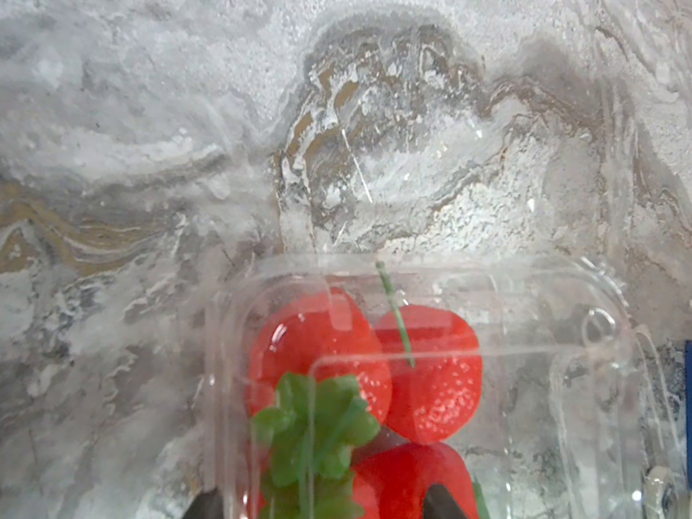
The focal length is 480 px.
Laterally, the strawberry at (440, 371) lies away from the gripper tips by 3 centimeters right.
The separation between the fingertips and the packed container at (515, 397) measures 14 centimeters.
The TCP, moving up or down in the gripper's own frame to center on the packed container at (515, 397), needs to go 7 centimeters down.
